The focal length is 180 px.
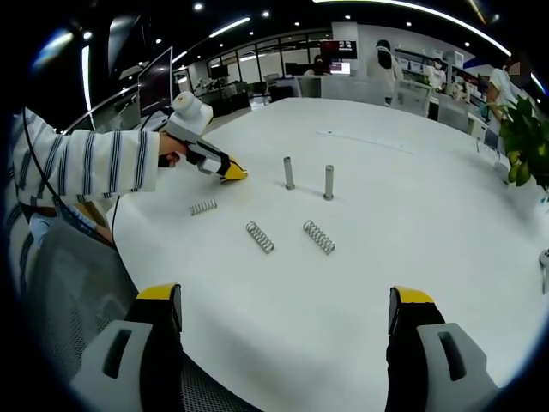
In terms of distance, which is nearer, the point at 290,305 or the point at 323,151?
the point at 290,305

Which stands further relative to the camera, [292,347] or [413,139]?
[413,139]

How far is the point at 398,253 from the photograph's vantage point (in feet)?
0.649

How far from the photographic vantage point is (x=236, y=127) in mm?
665

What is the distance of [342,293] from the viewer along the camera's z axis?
0.176m

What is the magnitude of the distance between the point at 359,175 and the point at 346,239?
0.161 metres

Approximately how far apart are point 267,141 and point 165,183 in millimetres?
314

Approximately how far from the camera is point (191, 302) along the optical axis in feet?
0.602

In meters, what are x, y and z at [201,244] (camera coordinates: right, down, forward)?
(-0.122, 0.052, 0.251)

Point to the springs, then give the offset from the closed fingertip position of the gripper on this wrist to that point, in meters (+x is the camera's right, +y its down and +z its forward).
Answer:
(260,237), offset (-0.033, -0.024, 0.117)

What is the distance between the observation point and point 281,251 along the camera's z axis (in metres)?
0.229

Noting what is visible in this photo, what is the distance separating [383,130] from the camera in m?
0.507

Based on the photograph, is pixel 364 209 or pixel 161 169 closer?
pixel 364 209

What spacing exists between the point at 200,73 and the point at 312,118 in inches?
240.76

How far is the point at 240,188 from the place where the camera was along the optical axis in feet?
1.122

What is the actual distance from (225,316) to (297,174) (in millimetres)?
276

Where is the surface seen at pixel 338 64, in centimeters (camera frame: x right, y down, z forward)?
(101.7, -261.4, 238.9)

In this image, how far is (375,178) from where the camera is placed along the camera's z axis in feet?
1.042
